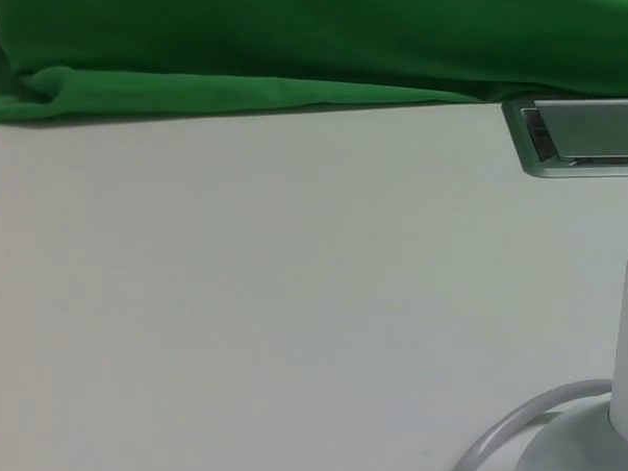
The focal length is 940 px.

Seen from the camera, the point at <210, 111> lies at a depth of 63.6 cm.
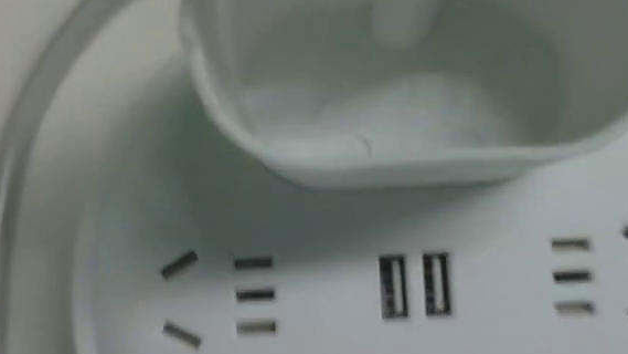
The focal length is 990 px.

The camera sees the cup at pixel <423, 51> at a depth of 19.5 cm.
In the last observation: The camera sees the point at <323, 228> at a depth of 20.0 cm.
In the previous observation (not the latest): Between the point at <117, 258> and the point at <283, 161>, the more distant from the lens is the point at <283, 161>.
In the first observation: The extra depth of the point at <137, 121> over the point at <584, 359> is 24.9 cm.
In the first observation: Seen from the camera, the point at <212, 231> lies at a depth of 49.8 cm.
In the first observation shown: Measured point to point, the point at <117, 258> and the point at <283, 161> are 13.0 cm apart.
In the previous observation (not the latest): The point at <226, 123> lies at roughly 62.0 cm from the camera.
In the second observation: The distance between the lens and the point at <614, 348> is 19.8 cm.
